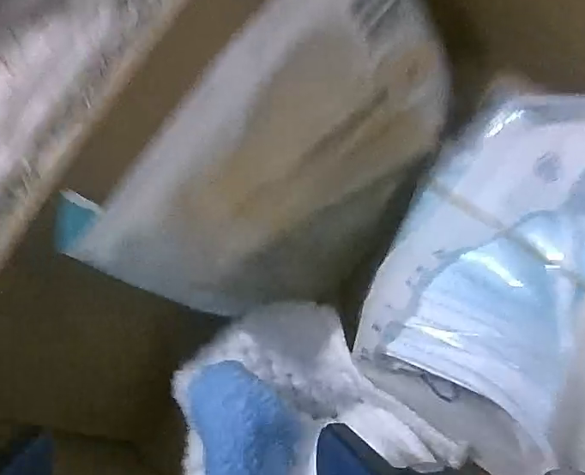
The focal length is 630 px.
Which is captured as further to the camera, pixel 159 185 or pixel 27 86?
pixel 27 86

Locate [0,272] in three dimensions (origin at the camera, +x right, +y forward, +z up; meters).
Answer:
(-0.080, 0.165, -0.009)

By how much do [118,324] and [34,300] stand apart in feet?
0.116

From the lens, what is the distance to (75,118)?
1.039ft

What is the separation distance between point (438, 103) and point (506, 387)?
10.3cm

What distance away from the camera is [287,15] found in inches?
6.57

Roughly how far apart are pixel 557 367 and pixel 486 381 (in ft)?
0.065

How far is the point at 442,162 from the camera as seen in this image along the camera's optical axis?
0.200 metres

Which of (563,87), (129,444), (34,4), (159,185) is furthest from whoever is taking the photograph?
(34,4)

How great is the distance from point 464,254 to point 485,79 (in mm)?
66

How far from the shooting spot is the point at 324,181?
0.203 meters

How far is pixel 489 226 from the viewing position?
0.602 feet

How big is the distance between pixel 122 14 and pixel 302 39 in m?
0.178

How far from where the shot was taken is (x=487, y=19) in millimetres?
188

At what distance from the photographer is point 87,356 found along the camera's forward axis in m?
0.201

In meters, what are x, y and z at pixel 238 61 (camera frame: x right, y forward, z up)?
(-0.013, 0.163, 0.046)

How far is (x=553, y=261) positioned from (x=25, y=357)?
160 millimetres

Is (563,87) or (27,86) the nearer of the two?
(563,87)

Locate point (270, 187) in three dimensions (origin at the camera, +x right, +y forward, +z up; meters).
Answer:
(-0.006, 0.191, 0.015)

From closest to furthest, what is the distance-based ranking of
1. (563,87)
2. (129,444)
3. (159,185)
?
(159,185), (563,87), (129,444)

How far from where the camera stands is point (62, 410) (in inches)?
7.95

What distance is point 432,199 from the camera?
19.5 cm

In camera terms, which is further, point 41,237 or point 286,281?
point 286,281
